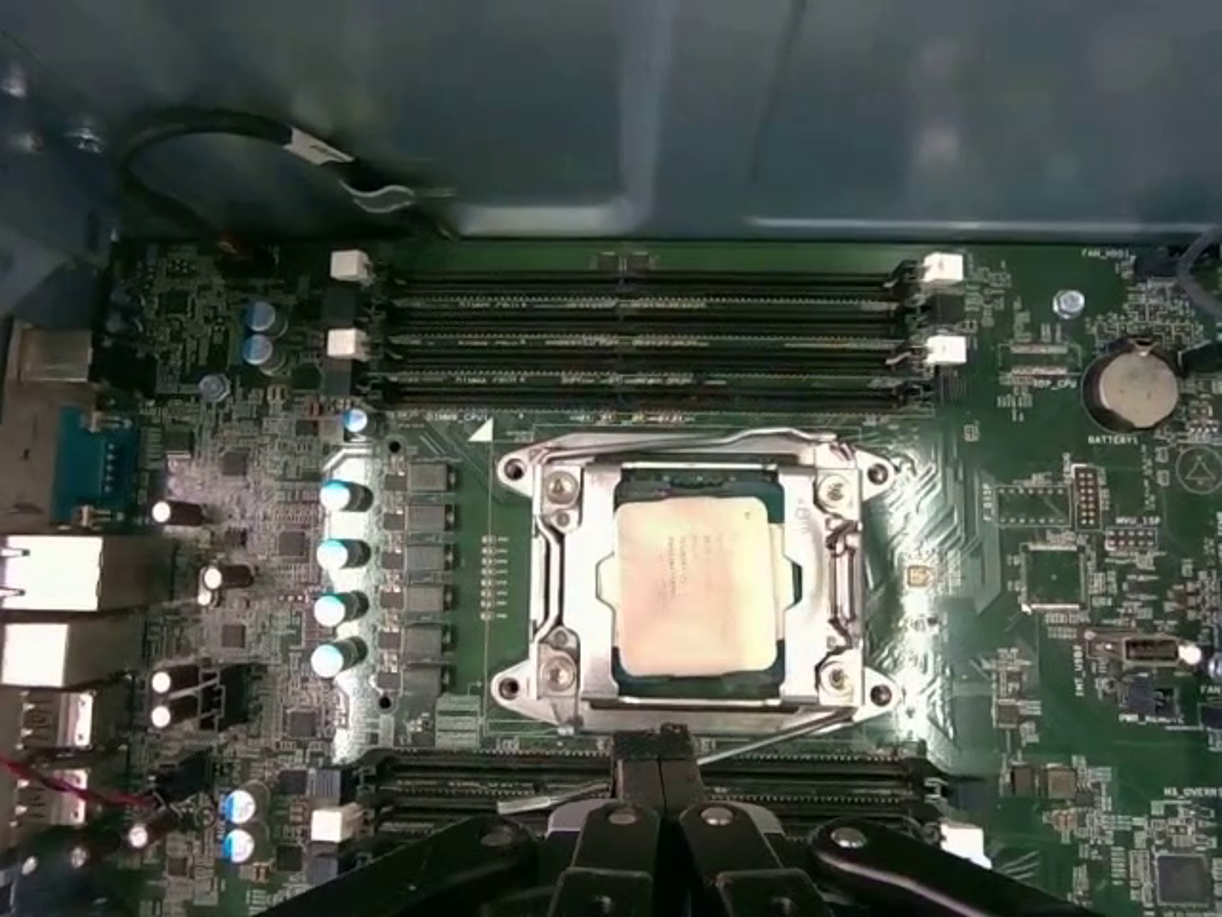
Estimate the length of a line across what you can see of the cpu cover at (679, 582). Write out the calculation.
Real size ≈ 8.2 cm
Edge pixels: (533, 582), (862, 582)
Apparent size = 862 − 533 = 329 px
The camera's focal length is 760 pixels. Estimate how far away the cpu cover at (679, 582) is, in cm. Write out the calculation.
Depth = focal length × real size ÷ apparent size = 760 × 8.2 ÷ 329 = 18.9 cm
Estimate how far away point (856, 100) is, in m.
0.142
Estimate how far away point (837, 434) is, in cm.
19.7
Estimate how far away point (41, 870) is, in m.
0.178
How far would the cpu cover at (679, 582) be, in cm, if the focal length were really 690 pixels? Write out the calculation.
Depth = focal length × real size ÷ apparent size = 690 × 8.2 ÷ 329 = 17.2 cm
